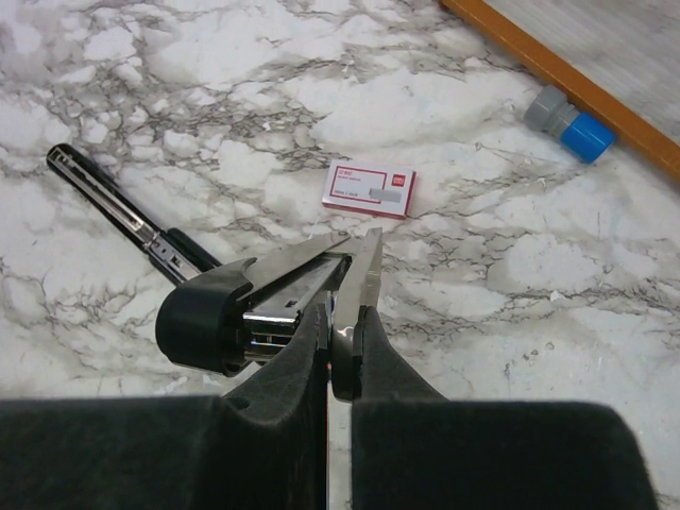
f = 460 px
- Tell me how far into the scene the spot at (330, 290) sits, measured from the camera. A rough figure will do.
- about 0.17 m
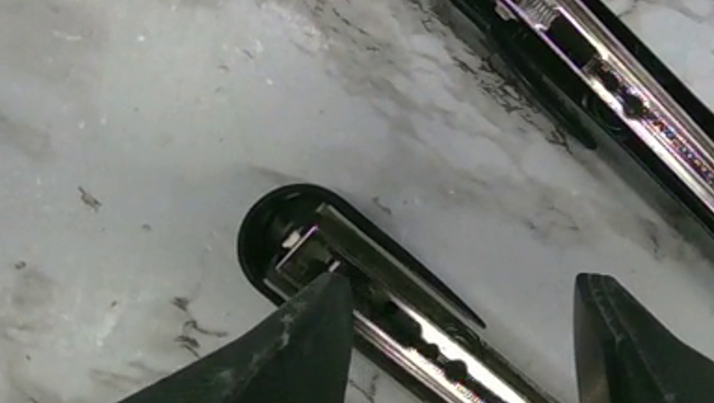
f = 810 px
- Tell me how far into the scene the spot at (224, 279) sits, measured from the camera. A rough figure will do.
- about 0.21 m
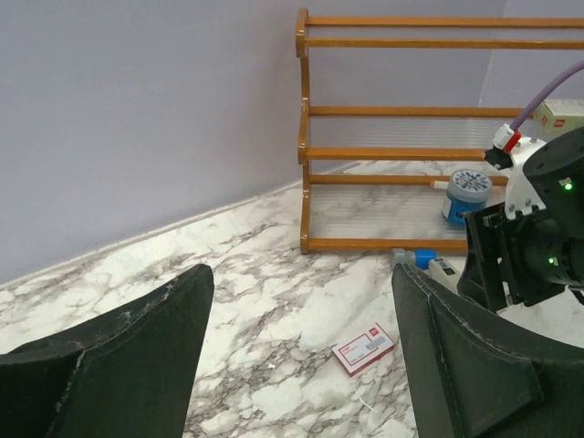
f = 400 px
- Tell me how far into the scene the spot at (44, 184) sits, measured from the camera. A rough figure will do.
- about 0.56 m
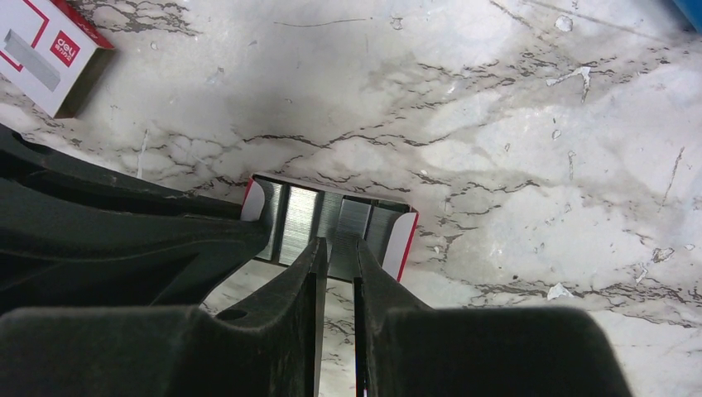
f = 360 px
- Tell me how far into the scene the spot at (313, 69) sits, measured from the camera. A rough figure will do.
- about 0.14 m
